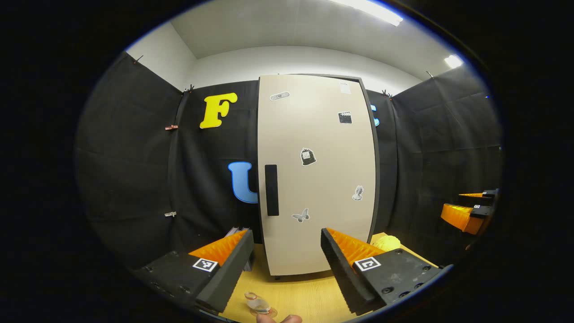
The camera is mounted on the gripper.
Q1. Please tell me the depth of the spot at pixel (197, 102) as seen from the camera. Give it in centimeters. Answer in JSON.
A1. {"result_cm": 91.5}

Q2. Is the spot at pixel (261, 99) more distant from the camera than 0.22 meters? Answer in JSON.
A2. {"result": true}

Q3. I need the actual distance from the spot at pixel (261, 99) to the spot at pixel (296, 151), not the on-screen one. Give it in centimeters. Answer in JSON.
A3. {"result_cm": 23.7}

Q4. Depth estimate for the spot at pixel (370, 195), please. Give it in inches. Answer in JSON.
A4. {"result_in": 15.5}

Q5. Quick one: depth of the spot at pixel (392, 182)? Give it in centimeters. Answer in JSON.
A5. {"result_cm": 93.7}

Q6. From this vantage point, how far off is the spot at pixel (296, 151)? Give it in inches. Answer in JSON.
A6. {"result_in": 16.5}

